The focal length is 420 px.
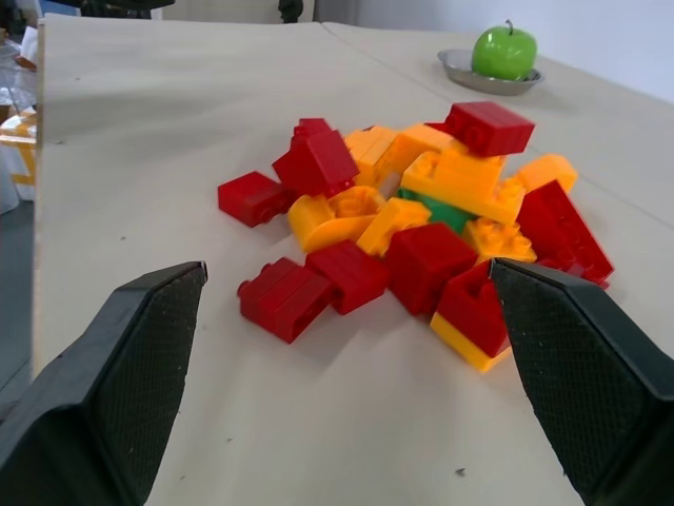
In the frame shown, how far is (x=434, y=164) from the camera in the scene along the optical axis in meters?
0.230

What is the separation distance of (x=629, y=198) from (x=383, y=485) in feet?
1.058

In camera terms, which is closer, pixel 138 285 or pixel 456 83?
pixel 138 285

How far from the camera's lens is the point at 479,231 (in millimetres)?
215

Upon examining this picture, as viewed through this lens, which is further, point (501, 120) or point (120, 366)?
point (501, 120)

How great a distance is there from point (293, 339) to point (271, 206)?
9.1cm

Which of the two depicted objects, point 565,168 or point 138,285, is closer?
point 138,285

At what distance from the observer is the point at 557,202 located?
226mm

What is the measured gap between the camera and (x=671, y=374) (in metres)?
0.059

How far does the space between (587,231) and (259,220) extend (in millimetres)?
178

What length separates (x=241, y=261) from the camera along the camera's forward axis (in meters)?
0.218

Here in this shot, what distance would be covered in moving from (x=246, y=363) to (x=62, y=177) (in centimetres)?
19.2

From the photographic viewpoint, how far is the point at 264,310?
0.573 ft

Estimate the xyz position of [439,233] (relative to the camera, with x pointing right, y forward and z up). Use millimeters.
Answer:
(53, 203, 9)

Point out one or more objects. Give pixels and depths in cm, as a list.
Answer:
- green block [437, 211]: 22.5 cm

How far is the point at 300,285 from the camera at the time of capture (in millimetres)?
186

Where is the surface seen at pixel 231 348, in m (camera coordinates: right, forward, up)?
(-0.043, 0.176, -0.041)

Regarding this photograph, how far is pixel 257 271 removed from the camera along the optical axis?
0.699 feet
